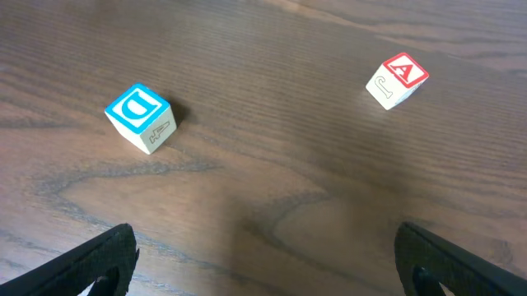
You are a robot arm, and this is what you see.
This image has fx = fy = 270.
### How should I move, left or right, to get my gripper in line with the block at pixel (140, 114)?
Left

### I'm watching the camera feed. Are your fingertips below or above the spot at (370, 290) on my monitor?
Above

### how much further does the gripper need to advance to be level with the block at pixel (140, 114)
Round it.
9 centimetres

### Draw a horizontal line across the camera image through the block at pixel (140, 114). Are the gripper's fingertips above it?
No

